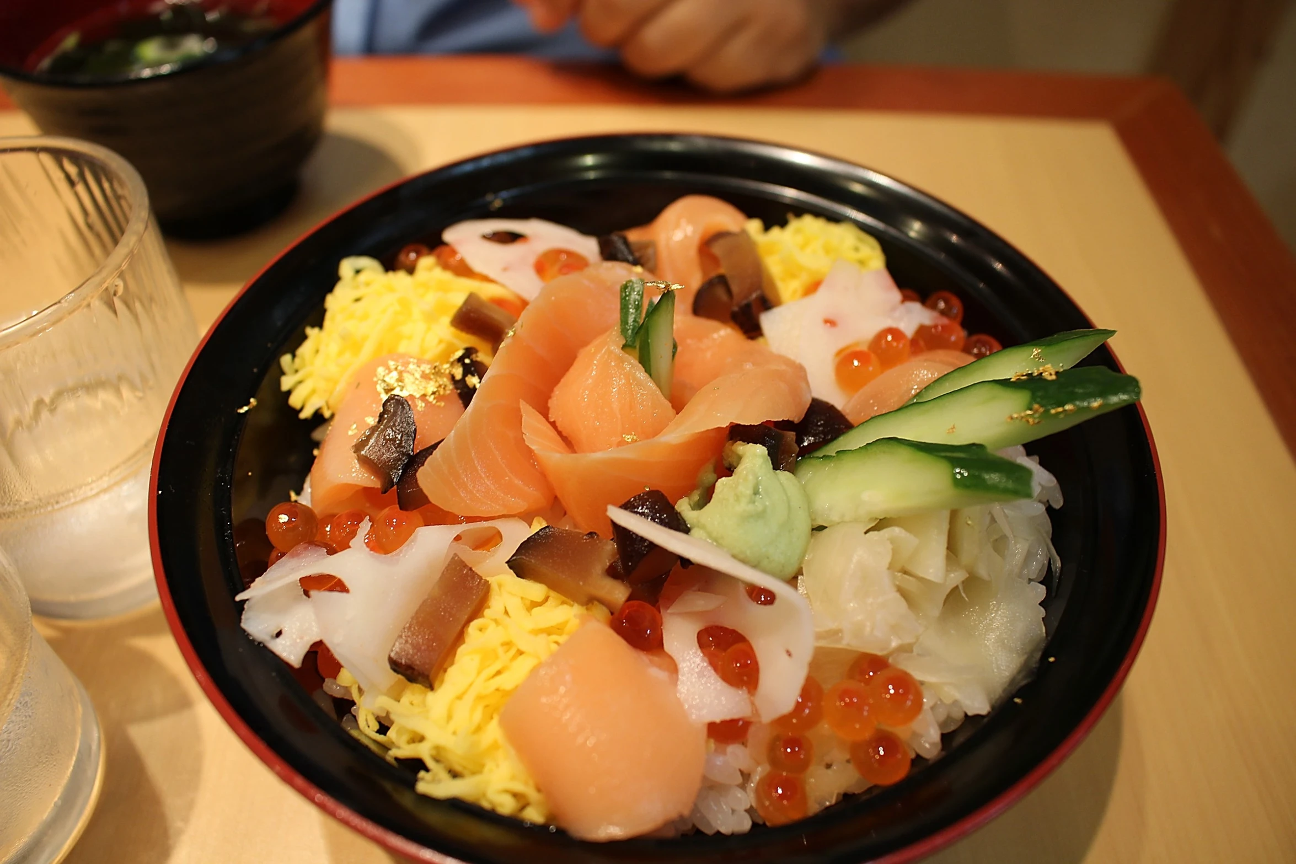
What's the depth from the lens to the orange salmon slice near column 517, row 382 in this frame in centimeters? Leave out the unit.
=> 21.5
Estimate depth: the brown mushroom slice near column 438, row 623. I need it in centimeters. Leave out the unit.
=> 18.4
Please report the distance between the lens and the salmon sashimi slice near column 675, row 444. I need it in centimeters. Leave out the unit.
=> 19.6
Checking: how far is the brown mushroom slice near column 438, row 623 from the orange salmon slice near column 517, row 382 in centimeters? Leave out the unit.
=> 5.5
